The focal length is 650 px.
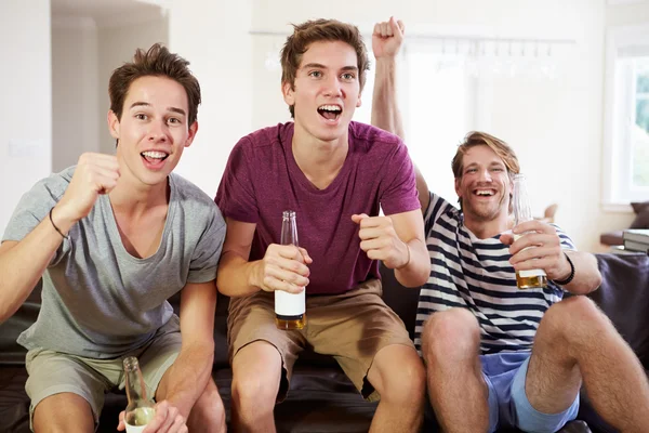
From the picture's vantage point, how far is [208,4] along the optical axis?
630 cm

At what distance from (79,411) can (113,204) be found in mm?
559

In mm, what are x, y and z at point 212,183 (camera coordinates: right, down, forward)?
(-1108, -326, 6449)

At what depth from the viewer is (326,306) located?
2.15 metres

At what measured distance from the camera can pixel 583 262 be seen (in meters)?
2.03

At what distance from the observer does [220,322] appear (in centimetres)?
247

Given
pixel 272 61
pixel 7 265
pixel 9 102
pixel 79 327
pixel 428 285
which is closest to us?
pixel 7 265

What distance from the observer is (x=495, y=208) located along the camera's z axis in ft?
7.58

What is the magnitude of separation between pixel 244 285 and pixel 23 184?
3.63 meters

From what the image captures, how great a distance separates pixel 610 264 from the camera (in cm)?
261

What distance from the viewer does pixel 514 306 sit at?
2.18 m

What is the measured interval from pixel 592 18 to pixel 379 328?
6.10 meters

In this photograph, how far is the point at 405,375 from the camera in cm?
186

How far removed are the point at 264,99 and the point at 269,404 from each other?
5283 mm

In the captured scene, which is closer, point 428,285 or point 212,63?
point 428,285

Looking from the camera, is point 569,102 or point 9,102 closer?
point 9,102

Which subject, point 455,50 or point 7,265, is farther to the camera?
point 455,50

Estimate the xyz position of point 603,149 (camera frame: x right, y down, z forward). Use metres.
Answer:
(2.99, -0.72, 7.01)

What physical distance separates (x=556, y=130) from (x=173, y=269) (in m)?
5.97

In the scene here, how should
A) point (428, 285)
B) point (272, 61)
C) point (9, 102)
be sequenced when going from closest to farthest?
point (428, 285), point (9, 102), point (272, 61)

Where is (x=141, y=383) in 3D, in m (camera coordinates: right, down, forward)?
(-0.42, 0.38, 1.48)

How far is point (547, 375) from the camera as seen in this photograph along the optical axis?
1.90 m

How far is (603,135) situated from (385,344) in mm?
5877
